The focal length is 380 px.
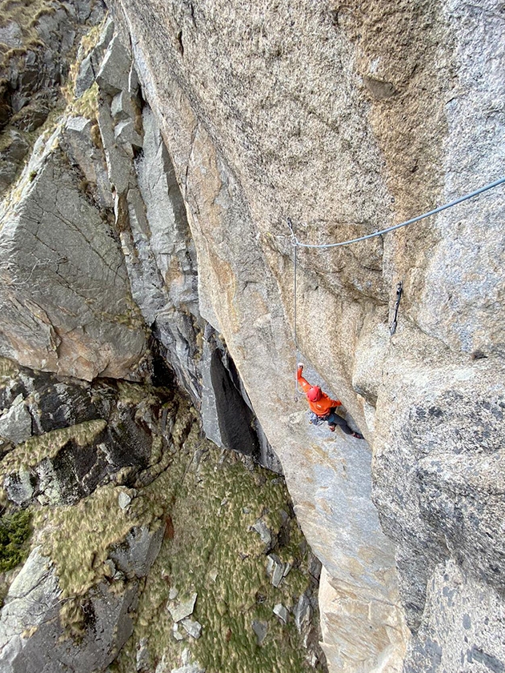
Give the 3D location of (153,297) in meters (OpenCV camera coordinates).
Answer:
(-2.78, -1.07, 10.57)

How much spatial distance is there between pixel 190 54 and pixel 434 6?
2.93 m

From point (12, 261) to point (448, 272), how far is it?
9.51 m

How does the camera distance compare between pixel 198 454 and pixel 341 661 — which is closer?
pixel 341 661

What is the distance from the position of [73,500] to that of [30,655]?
3305 millimetres

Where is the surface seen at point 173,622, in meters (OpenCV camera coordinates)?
(-2.01, 7.24, 9.25)

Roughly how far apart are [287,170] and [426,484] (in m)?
3.16

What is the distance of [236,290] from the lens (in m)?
6.58

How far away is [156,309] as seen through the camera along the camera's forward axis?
1067 centimetres

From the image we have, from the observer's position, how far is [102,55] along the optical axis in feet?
31.2

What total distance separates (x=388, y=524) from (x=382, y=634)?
18.4 feet

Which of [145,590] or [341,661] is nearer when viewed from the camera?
[341,661]

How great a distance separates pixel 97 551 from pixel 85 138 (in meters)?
10.3

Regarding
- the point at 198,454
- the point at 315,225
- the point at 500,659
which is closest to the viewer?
the point at 500,659

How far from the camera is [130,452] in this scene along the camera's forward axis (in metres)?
10.7

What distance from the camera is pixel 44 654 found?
326 inches

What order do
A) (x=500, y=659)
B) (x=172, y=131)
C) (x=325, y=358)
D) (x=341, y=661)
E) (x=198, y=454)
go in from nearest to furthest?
(x=500, y=659) → (x=325, y=358) → (x=172, y=131) → (x=341, y=661) → (x=198, y=454)

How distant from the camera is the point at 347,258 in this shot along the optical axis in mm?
3896

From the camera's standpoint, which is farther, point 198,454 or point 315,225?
point 198,454

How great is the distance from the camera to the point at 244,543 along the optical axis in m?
9.85

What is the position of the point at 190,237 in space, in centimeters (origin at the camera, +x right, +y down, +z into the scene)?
(-150, -238, 925)

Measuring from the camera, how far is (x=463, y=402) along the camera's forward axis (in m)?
2.64

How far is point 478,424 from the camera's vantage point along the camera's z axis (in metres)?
2.54
